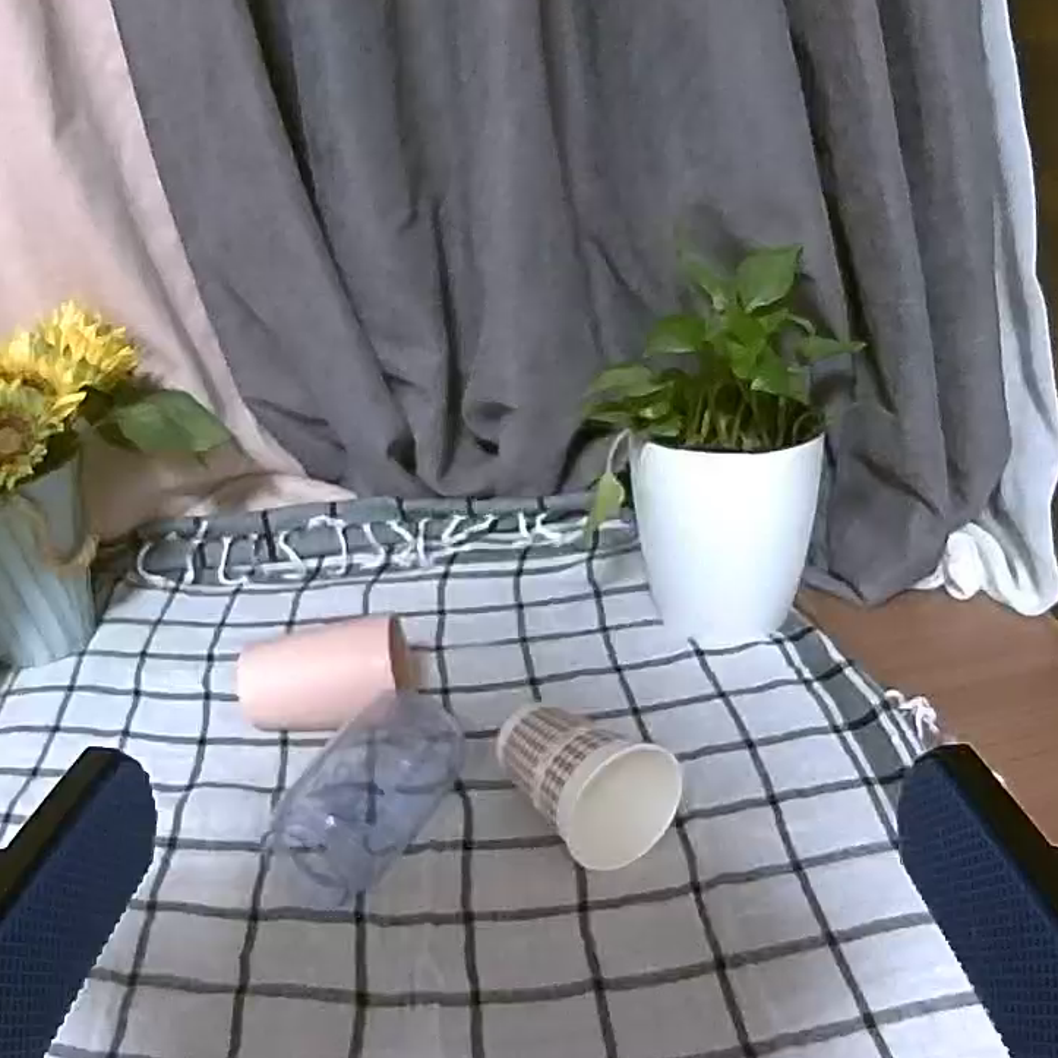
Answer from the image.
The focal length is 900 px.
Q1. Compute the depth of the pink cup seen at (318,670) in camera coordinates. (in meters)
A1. 0.548 m.

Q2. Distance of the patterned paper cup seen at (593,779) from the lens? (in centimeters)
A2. Approximately 42.9 cm.

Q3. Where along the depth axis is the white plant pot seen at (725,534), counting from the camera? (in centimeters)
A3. About 59.5 cm from the camera.

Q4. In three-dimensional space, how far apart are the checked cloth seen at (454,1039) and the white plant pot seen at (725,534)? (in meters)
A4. Approximately 0.366 m.

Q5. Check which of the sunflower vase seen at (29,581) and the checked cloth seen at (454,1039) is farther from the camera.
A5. It would be the sunflower vase.

